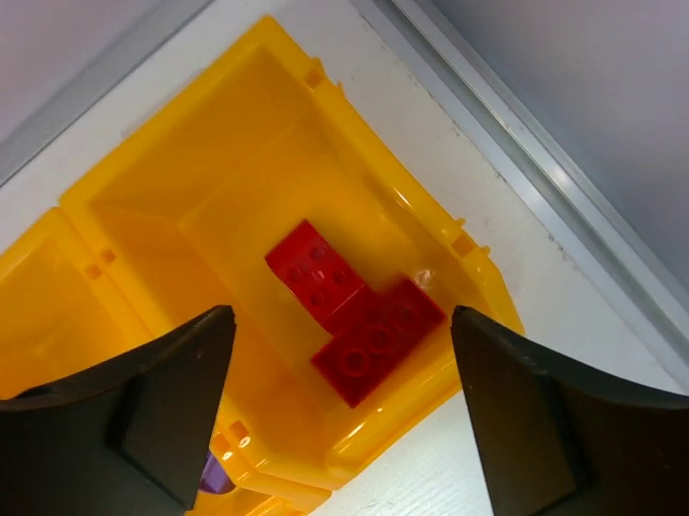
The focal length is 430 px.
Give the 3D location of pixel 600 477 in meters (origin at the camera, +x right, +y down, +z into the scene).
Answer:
(0.039, 0.033, 0.063)

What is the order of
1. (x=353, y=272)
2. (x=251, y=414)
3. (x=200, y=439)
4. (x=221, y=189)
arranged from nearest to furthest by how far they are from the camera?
1. (x=200, y=439)
2. (x=251, y=414)
3. (x=353, y=272)
4. (x=221, y=189)

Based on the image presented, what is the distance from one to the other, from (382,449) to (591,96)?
0.193 m

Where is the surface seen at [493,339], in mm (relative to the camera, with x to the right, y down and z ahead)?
(39, 21, 108)

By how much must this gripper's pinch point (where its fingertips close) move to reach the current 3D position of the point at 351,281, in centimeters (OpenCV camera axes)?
(0.5, -0.8, 7.0)

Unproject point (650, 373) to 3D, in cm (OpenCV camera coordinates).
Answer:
(16.2, 6.1, 21.9)

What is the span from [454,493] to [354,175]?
182 millimetres

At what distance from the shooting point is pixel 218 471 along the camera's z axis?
220mm

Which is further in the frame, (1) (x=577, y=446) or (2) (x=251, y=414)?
(2) (x=251, y=414)

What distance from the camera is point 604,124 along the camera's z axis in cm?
20.2

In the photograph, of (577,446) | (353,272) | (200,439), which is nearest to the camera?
(577,446)

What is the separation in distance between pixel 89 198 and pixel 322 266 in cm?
11.1

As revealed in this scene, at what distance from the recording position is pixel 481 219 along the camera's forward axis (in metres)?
0.232

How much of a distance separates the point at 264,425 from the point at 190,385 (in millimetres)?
68

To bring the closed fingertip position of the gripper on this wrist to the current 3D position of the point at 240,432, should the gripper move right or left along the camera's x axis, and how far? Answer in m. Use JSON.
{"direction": "left", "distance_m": 0.039}

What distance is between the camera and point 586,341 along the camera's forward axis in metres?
0.224

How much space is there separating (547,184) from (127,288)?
0.222 metres

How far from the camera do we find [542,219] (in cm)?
23.3

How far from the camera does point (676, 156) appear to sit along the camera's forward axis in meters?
0.180

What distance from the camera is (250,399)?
0.571 feet

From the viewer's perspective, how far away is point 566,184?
0.237m

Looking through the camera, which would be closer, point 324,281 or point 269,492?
point 269,492

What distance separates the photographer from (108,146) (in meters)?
0.260

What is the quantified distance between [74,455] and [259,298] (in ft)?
0.575

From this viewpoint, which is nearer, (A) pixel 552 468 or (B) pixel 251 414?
(A) pixel 552 468

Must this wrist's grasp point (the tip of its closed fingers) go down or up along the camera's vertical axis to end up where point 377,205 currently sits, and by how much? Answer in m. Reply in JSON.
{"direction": "up", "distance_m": 0.049}

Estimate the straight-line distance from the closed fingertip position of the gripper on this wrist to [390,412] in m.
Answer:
0.067
